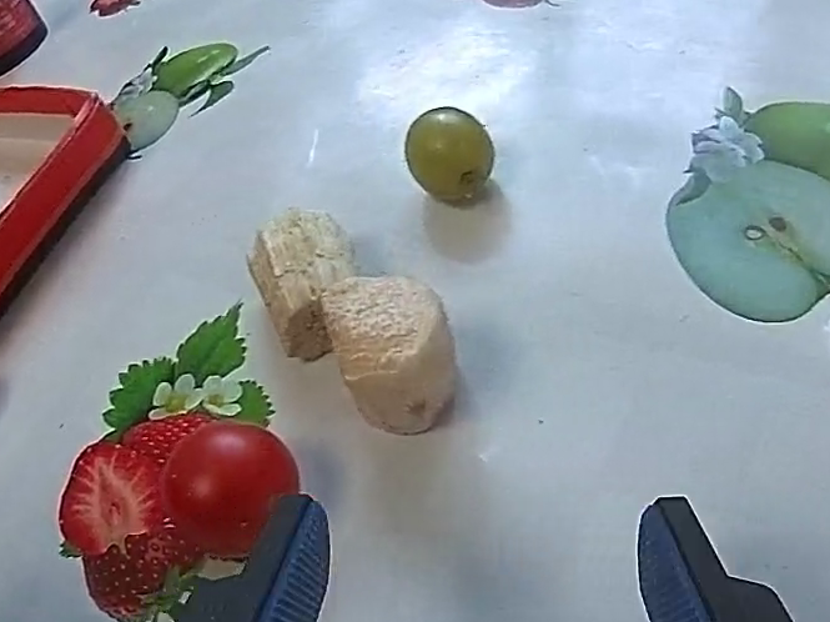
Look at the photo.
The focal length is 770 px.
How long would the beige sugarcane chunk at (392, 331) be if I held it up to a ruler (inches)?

1.5 inches.

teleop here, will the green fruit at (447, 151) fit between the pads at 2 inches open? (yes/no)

Yes.

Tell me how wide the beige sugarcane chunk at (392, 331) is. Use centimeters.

2.5 centimeters.

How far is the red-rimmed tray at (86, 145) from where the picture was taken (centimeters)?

26.6 centimeters.

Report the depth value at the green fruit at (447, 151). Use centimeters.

21.3 centimeters.

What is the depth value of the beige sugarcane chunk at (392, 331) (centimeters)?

16.6 centimeters.

